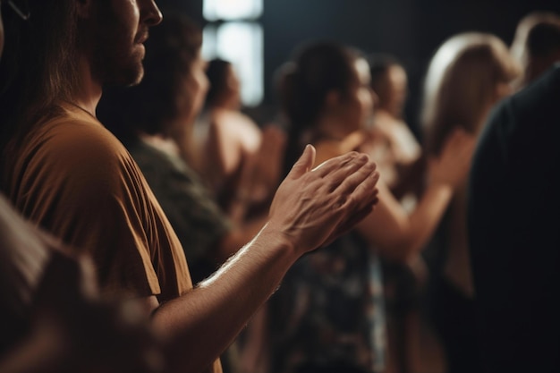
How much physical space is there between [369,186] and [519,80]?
181 centimetres

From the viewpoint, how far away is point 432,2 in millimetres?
7895

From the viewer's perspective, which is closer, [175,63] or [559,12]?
[175,63]

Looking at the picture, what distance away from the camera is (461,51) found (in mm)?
2625

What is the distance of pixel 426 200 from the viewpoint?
2.52m

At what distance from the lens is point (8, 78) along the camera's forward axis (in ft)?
3.59

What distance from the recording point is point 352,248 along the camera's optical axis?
236cm

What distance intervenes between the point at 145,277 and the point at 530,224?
89 cm

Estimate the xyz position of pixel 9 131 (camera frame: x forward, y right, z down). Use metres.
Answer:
(1.07, -0.40, -0.08)

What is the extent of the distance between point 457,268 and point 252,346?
1503mm

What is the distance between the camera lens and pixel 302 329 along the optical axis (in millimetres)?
2324

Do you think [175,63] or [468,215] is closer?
[468,215]

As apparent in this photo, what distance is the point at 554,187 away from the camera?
1474 millimetres

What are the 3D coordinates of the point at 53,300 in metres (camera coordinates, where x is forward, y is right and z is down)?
(0.53, -0.17, 0.08)

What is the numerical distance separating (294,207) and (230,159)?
281 centimetres

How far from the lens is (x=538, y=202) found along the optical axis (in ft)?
4.88

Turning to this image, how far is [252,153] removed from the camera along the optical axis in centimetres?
364

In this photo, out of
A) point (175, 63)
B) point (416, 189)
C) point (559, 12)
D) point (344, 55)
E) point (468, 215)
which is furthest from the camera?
point (559, 12)

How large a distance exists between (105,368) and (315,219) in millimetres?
594

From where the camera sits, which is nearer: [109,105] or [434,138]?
[109,105]

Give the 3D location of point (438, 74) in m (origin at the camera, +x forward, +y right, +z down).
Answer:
(2.69, 0.60, -0.42)

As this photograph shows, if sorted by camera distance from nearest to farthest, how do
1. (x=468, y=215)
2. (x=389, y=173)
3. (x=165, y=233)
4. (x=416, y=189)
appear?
(x=165, y=233) → (x=468, y=215) → (x=416, y=189) → (x=389, y=173)

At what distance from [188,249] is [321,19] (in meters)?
6.91
